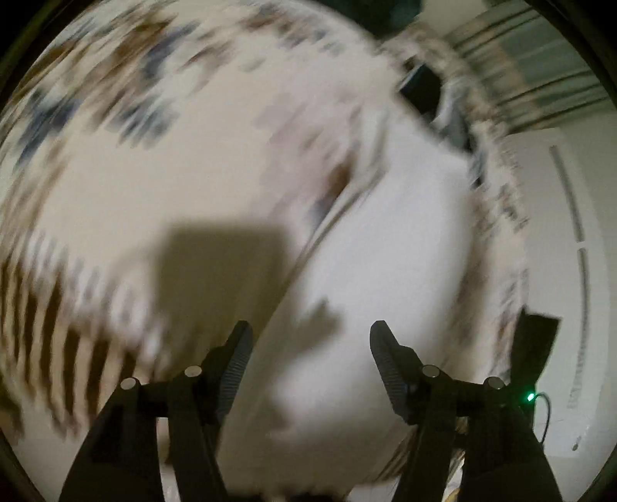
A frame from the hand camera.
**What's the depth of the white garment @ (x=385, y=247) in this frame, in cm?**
Roughly 24.8 cm.

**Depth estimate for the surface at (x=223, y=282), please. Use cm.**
It's about 17.4 cm away.

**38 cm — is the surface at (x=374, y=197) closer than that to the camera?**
Yes.

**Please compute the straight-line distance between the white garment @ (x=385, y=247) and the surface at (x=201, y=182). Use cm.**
Straight line: 19.3 cm.

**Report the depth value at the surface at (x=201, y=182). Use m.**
About 0.163 m.

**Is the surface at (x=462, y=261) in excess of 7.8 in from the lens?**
Yes.

